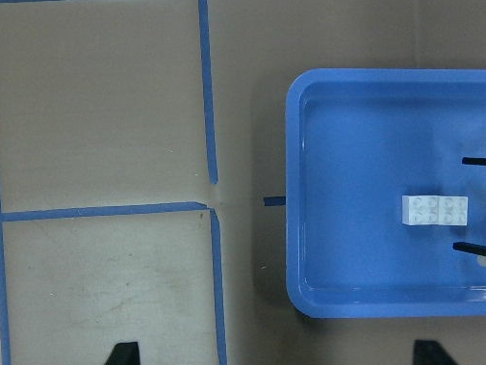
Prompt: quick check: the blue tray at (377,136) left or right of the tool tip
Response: Right

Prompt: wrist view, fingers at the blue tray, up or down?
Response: Up

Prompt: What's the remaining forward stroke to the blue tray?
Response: 35.8 cm

